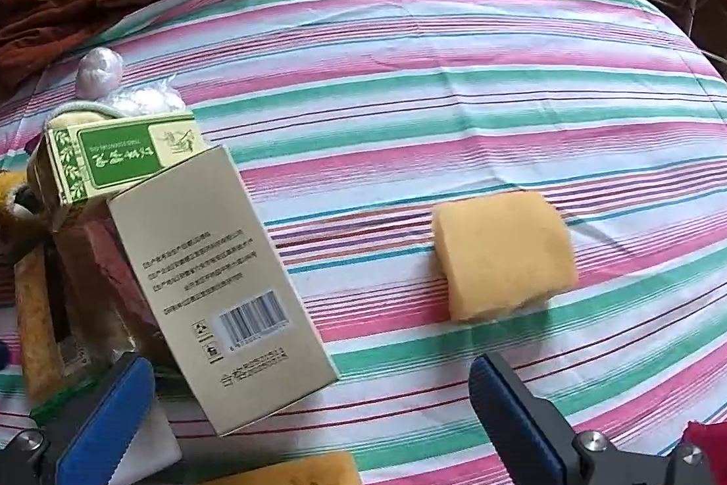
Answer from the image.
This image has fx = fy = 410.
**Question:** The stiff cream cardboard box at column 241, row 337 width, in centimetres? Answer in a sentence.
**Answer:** The real-world width of the stiff cream cardboard box at column 241, row 337 is close to 4.9 centimetres.

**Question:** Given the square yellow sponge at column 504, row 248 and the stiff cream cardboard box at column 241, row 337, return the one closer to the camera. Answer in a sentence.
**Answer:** Between the stiff cream cardboard box at column 241, row 337 and the square yellow sponge at column 504, row 248, the nearer to the camera turns out to be the stiff cream cardboard box.

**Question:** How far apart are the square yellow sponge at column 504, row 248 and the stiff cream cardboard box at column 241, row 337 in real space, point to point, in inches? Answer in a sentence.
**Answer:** The estimated distance from the stiff cream cardboard box at column 241, row 337 to the square yellow sponge at column 504, row 248 is 4.7 inches.

